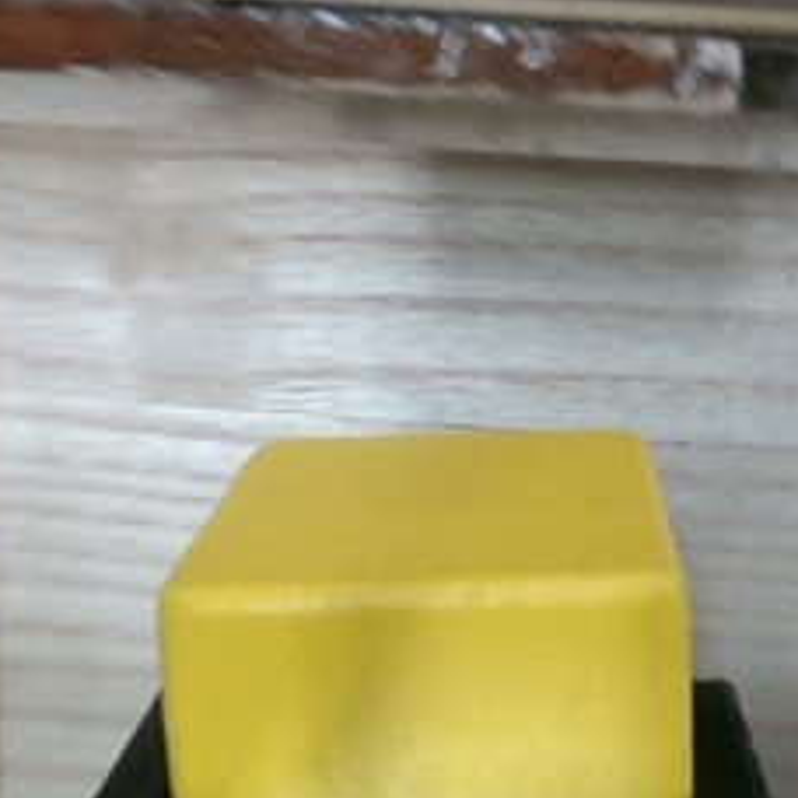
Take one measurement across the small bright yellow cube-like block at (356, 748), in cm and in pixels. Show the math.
Physical size ≈ 4.8 cm
Endpoints: (168, 754), (686, 740)
Size in the image = √((686 - 168)² + (754 - 740)²) = 518 px
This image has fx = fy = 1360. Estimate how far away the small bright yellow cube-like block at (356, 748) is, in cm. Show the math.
Depth = focal length × physical size / size in the image = 1360 × 4.8 / 518 = 12.6 cm
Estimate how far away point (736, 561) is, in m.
0.253
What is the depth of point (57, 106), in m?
0.192
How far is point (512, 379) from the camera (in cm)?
24.6
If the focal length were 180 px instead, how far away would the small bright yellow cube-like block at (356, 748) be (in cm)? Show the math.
Depth = focal length × physical size / size in the image = 180 × 4.8 / 518 = 1.7 cm
